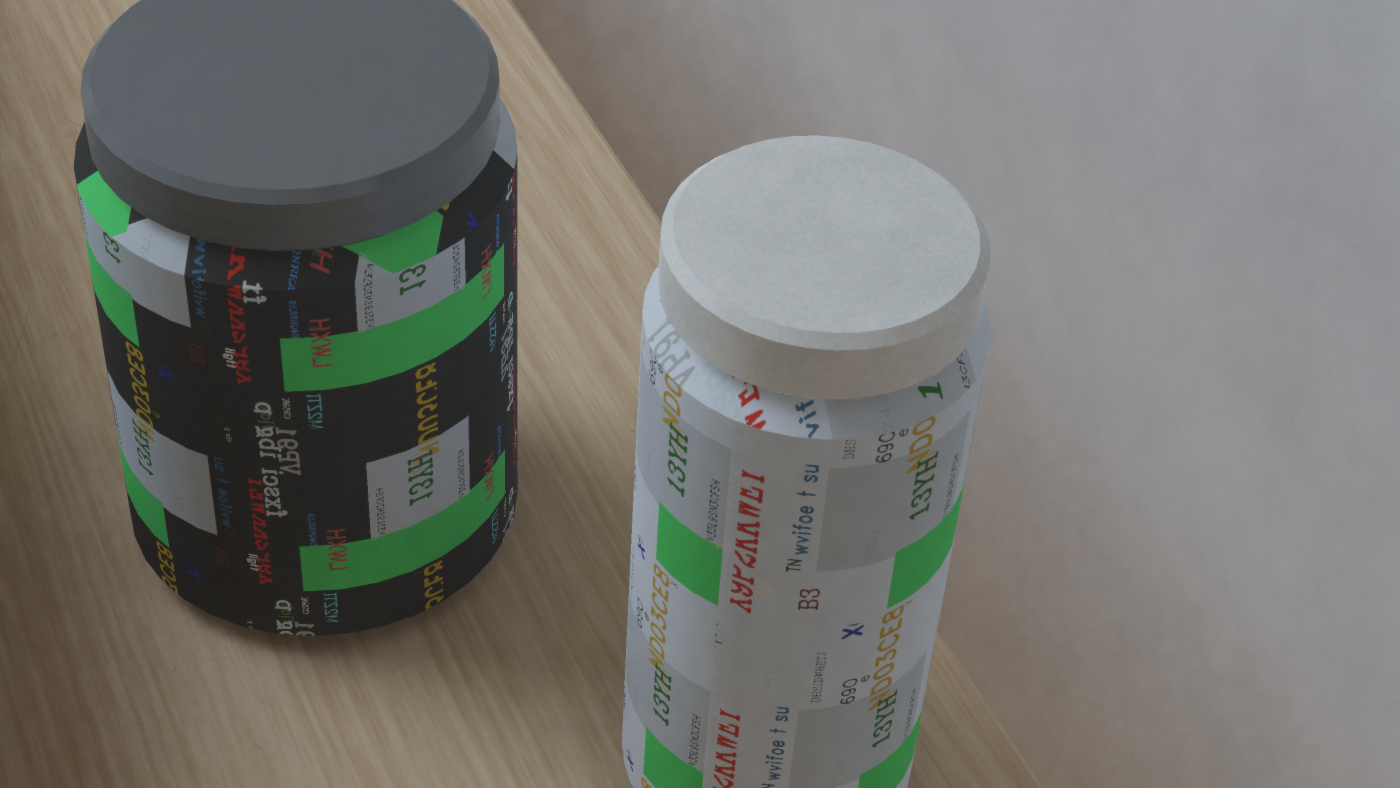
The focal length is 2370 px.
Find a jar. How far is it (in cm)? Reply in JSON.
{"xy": [306, 300], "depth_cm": 45.1}
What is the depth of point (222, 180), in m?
0.440
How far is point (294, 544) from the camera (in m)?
0.497
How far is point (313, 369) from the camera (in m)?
0.463
